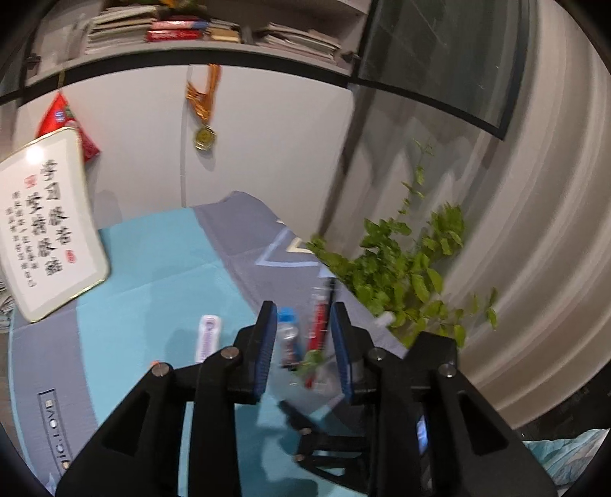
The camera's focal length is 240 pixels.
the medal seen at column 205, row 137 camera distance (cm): 50.7
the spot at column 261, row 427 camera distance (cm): 18.5
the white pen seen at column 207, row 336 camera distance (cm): 24.0
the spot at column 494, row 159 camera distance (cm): 48.0
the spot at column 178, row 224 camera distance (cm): 40.0
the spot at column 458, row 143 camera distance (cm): 51.1
